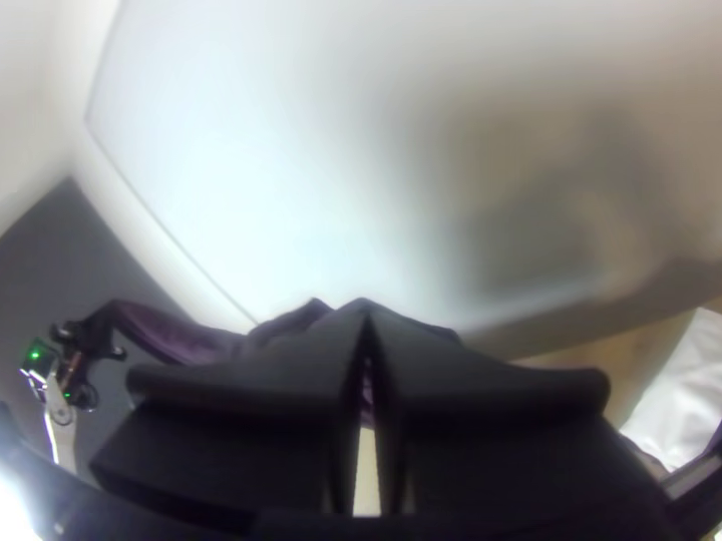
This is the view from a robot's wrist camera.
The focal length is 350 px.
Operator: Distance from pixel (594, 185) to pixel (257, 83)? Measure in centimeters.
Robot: 66.7 cm
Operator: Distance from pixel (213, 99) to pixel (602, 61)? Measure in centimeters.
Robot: 76.5 cm
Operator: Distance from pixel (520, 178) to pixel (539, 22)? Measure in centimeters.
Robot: 27.3 cm
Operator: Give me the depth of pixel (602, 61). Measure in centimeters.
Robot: 34.7 cm
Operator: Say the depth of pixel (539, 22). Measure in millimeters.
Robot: 349 mm
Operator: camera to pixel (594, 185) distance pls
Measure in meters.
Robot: 0.490 m
